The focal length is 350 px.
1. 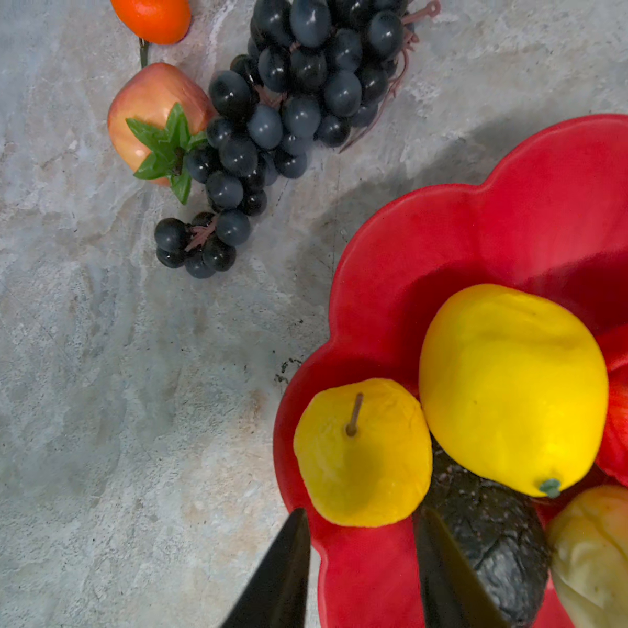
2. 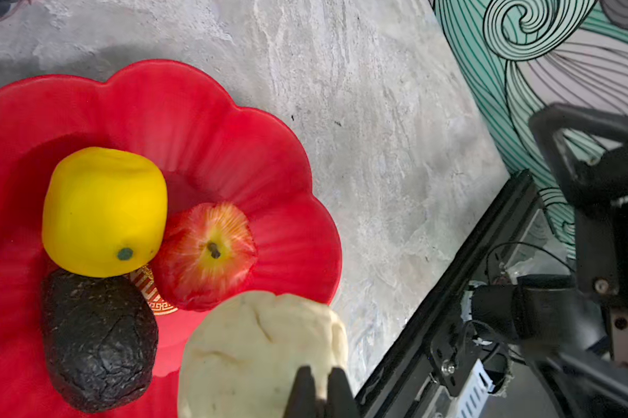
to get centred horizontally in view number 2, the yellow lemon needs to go right.
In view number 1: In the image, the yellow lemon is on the right.
